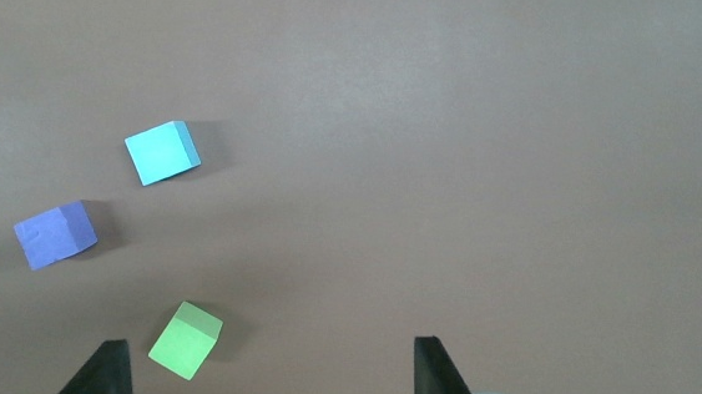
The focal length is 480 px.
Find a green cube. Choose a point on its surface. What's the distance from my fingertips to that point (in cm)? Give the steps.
Where the fingertips would meet: at (274, 344), depth ≈ 16.4 cm
Green cube: at (191, 334), depth ≈ 57.8 cm
Ahead = object depth − fingertip depth = 57.8 − 16.4 = 41.4 cm
Right of the fingertips ≈ -12.7 cm
Down from the fingertips ≈ 13.9 cm
Total distance = √(ahead² + right² + down²) = √(41.4² + (-12.7)² + 13.9²) = 45.5 cm
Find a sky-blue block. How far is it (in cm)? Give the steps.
Location: (162, 151)
Edges: (133, 163), (191, 140)
Size in the image = √((191 − 133)² + (163 − 140)²) = 62 px
Real size ≈ 7.1 cm
Depth = focal length × real size ÷ size in the image = 480 × 7.1 ÷ 62 = 55.0 cm
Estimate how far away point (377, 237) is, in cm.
63.1
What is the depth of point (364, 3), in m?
0.61
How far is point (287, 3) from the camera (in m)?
0.61
